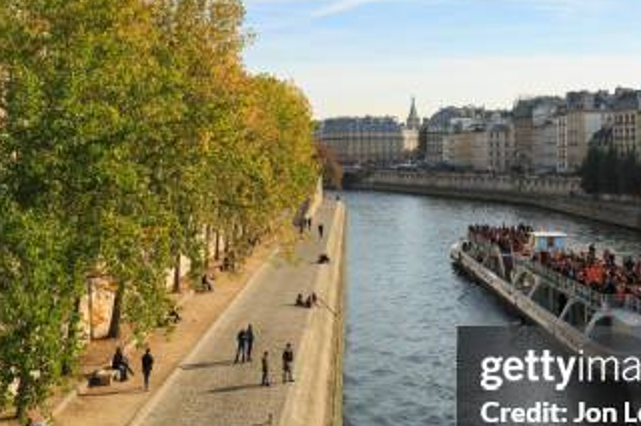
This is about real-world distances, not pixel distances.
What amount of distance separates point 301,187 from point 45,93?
4942 centimetres

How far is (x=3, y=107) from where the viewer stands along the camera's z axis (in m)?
20.8

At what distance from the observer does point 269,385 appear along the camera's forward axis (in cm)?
2872

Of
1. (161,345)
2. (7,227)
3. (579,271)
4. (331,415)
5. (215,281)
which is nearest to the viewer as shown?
(7,227)

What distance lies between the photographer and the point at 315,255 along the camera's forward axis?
220 feet

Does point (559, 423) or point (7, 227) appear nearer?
point (7, 227)

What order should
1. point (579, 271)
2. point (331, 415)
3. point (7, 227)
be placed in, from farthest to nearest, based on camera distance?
point (579, 271) → point (331, 415) → point (7, 227)

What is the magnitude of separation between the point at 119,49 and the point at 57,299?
7.31 meters

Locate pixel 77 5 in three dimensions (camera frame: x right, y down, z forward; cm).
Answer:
(-612, -524, 2468)

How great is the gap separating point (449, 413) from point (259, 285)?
2156cm

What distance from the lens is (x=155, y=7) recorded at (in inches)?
1617

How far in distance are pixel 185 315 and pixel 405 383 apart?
1070 cm

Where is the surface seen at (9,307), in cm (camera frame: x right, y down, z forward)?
(-606, 184, 1888)

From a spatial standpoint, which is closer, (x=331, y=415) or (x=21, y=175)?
(x=21, y=175)

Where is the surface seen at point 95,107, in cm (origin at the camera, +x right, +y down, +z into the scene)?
(-484, -227, 2096)

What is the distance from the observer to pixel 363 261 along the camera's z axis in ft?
253

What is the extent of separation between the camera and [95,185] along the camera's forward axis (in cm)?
2109

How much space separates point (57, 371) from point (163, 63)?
14.7m

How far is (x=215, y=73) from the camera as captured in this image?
42344 millimetres

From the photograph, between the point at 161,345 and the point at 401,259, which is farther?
the point at 401,259

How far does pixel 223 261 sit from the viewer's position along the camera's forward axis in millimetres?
61367

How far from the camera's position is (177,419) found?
25.2 m

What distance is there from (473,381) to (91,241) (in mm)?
19892
